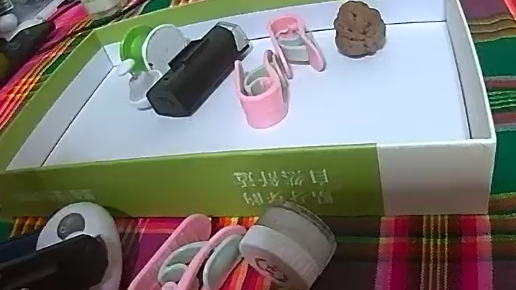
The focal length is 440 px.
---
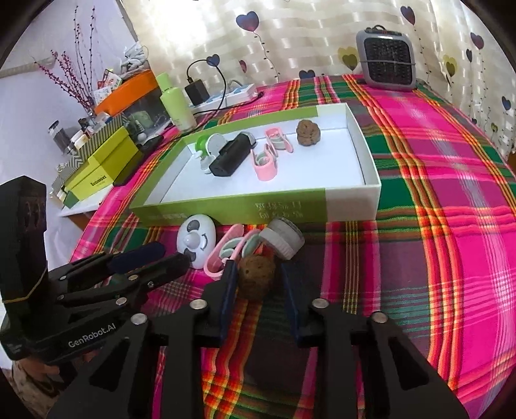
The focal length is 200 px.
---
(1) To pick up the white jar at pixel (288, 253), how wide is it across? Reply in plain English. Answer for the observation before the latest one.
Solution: The real width of the white jar at pixel (288, 253) is roughly 26mm.
